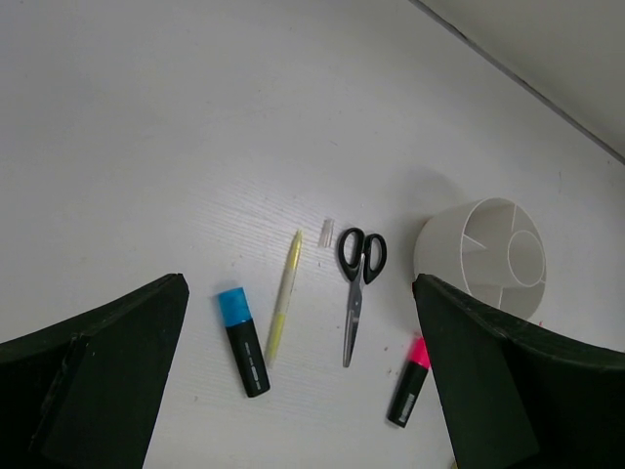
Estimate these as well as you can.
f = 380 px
[INFO] gripper-closest of the scissors at (358,273) and the yellow pen at (287,282): The yellow pen.
[INFO] the white round organiser at (480,246) distance (gripper tips): 12.7 in.
